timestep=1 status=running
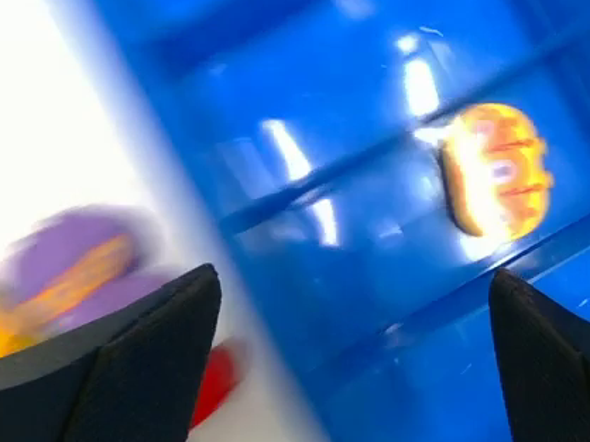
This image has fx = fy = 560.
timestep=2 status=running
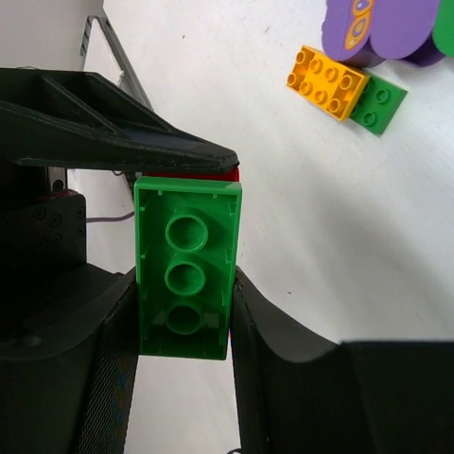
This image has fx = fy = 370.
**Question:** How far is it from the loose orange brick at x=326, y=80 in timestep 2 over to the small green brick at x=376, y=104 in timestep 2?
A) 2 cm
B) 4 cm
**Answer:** B

